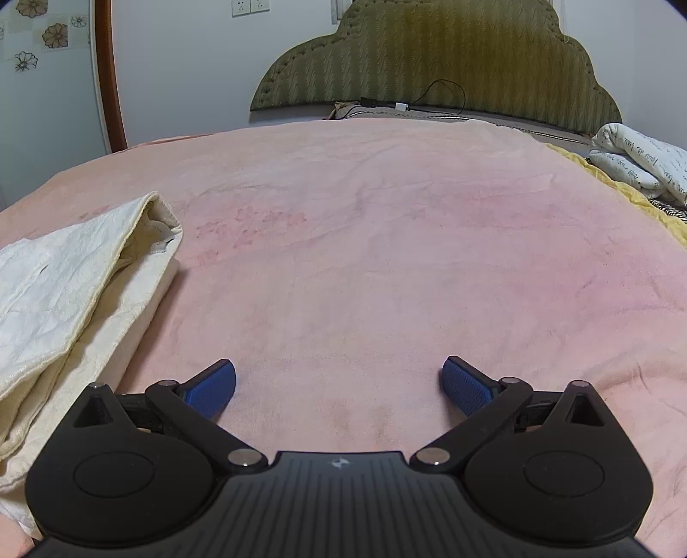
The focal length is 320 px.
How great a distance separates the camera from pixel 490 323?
0.168m

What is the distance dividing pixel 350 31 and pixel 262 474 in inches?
57.97

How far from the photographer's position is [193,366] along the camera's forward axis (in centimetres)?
14.4

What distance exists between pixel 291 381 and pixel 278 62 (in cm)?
141.4

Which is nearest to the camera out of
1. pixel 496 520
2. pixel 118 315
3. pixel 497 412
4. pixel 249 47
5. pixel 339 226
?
pixel 496 520

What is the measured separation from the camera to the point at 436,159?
391 millimetres

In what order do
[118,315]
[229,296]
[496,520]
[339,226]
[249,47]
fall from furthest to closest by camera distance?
[249,47]
[339,226]
[229,296]
[118,315]
[496,520]

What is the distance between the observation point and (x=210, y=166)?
0.408 meters

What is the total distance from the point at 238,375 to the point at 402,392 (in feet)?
0.254

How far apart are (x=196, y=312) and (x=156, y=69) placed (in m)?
1.574

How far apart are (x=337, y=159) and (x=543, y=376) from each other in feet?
1.159

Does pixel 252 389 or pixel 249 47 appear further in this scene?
pixel 249 47

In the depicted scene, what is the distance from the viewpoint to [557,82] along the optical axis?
1061 millimetres

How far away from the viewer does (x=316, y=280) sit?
197 millimetres

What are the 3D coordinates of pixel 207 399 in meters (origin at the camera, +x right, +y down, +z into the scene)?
(-0.049, 0.039, 0.103)

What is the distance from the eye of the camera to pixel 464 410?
0.360 feet

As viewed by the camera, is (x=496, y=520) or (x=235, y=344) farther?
(x=235, y=344)

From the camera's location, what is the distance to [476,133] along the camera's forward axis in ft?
1.777

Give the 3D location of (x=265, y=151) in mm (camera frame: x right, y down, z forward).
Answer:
(-118, -214, 448)

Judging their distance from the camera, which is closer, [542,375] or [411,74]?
[542,375]

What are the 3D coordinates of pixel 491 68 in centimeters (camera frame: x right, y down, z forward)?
(67.1, -100.4, 107.1)

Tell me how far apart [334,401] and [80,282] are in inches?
5.56

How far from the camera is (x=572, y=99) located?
1103 millimetres
